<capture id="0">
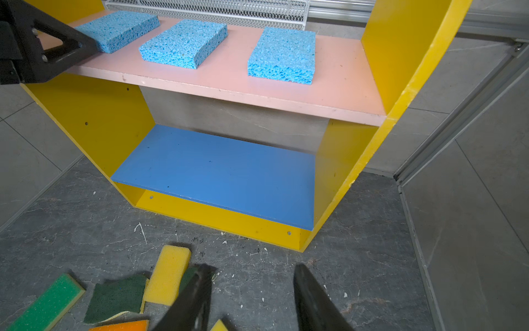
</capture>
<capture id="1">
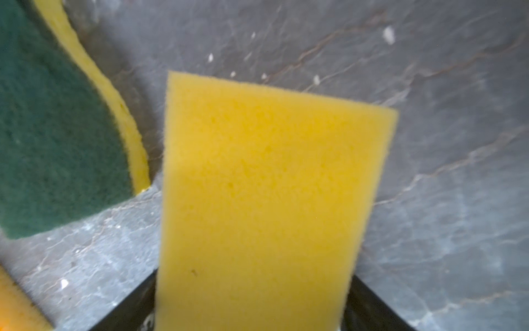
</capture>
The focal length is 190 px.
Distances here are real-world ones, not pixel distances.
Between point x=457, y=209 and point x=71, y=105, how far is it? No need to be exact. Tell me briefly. Around 17 cm, point to point.
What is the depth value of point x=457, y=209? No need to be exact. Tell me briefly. Roughly 9 cm.
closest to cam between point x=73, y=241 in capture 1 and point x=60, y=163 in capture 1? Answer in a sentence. Point x=60, y=163 in capture 1 is in front.
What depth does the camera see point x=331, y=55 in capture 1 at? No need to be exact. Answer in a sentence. Its depth is about 8 cm.
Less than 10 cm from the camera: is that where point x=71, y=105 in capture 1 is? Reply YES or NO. YES
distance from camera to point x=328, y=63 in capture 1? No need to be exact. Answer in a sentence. Its depth is about 8 cm.
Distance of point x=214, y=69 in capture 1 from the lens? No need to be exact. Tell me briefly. About 8 cm.
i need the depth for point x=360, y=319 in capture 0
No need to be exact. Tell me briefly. Somewhere near 41 cm.
